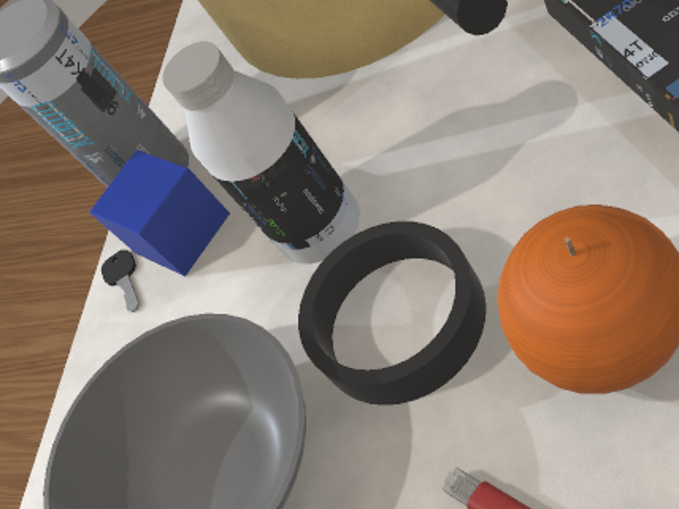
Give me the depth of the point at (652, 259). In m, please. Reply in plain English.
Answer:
Somewhere near 0.36 metres.
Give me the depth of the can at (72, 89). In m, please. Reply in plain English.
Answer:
It's 0.53 metres away.
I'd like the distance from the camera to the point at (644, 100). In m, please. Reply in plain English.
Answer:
That's 0.48 metres.
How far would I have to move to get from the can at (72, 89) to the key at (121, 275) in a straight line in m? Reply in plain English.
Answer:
It comes to 0.12 metres.
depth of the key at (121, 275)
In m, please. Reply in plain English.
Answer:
0.58 metres, roughly.
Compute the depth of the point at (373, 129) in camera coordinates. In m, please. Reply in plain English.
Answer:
Its depth is about 0.56 metres.
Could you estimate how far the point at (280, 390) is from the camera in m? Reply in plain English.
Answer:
I'd estimate 0.46 metres.
